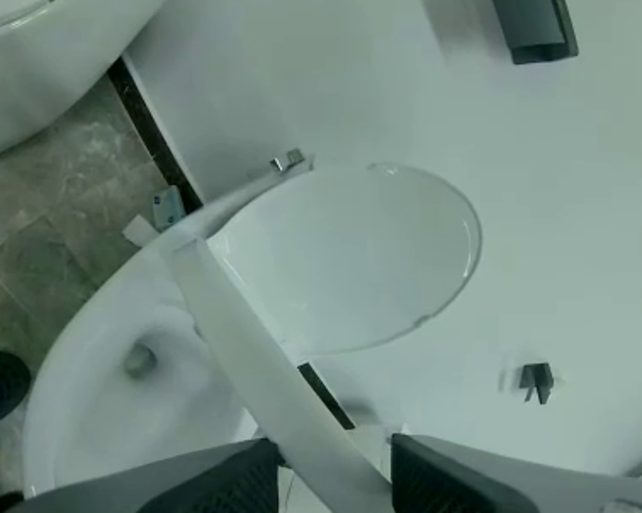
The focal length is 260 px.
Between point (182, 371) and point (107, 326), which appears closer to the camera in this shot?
point (107, 326)

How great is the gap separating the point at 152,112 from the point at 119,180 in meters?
0.231

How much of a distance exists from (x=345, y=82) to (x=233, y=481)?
682 millimetres

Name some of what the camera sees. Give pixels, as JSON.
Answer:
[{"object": "lifted toilet seat", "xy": [240, 338]}]

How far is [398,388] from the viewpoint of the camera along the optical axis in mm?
1039

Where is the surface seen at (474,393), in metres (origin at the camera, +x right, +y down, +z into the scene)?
(0.681, 0.581, 0.904)

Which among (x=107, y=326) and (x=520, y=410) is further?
(x=520, y=410)

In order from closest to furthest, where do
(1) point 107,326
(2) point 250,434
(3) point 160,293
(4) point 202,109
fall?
(1) point 107,326, (3) point 160,293, (2) point 250,434, (4) point 202,109

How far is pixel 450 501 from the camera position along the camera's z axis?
0.048 meters

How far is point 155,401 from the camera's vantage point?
1.417 feet

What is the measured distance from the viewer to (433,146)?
56.0cm

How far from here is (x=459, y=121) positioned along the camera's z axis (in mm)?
514

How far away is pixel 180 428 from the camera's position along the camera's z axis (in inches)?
14.68

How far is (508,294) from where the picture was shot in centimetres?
66.1

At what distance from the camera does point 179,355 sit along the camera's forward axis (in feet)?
1.639

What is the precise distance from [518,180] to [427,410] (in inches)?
43.76

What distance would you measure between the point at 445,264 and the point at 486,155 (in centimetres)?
32.5

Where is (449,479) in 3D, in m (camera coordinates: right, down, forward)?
(0.038, 0.064, 0.052)
